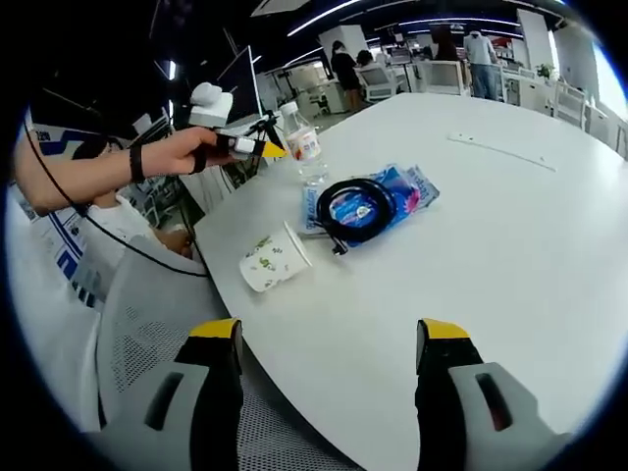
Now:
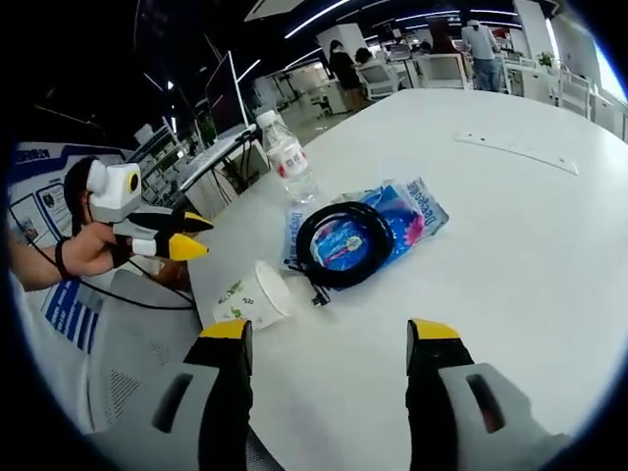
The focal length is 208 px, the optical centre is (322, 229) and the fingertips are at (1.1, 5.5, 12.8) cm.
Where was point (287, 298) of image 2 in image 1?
[307, 254]
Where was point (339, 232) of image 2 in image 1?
[351, 201]
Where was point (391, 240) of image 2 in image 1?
[394, 208]
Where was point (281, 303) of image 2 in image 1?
[305, 254]
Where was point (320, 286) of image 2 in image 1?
[338, 238]
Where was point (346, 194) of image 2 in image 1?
[354, 176]
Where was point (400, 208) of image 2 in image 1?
[401, 185]
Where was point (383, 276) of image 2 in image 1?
[387, 236]
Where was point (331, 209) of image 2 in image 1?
[344, 183]
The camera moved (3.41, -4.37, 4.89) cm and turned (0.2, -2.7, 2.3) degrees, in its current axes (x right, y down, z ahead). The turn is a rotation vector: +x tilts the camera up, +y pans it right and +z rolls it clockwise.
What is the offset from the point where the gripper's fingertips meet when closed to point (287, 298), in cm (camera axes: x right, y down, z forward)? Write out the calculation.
Same point in image 1: (307, 254)
Lens distortion: too large to triangulate
Depth by eye ≈ 22.3 cm
Right of the camera ≈ -4.0 cm
Down from the camera ≈ 7.8 cm
Offset = (right, down, depth) − fingertips = (-4.0, 7.8, 22.3) − (1.1, 5.5, 12.8) = (-5.1, 2.3, 9.5) cm
Between the fingers? no
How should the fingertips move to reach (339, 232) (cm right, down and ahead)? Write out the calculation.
Same point in image 1: (351, 201)
Lens distortion: small
With the camera's turn undone = (351, 201) rotated by (-0.2, 2.7, -2.3) degrees = (360, 200)
Shift in y = 200 − 232 = -32 px
Pixels from centre = 200 − 229 = -29 px
Depth = (focal length × move down − pixels from centre × move ahead) / shift = (208 × (-4.37) − (-29) × 4.89) / (-32) = (-908.96 − (-141.81)) / (-32) = -767.15 / (-32) = 24.0 cm
Right of the camera = (x − centre x) × depth / focal length = (339 − 322) × 24.0 / 208 = 2.0 cm
Down from the camera = (y − centre y) × depth / focal length = (232 − 229) × 24.0 / 208 = 0.3 cm
Offset = (right, down, depth) − fingertips = (2.0, 0.3, 24.0) − (1.1, 5.5, 12.8) = (0.9, -5.2, 11.2) cm
Between the fingers? no
